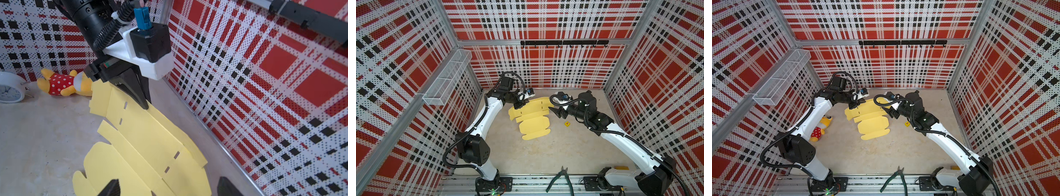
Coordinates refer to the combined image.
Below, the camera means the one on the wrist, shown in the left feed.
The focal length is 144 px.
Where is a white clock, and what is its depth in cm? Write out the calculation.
Location: (5, 87)
Edge pixels: (3, 102), (9, 72)
Apparent span = √((9 - 3)² + (102 - 72)²) = 31 px
True span ≈ 9.6 cm
Distance from the camera = focal length × true span / apparent span = 144 × 9.6 / 31 = 44.6 cm
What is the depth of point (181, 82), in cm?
76.5
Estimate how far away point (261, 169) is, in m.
0.54
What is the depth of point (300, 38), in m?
0.37
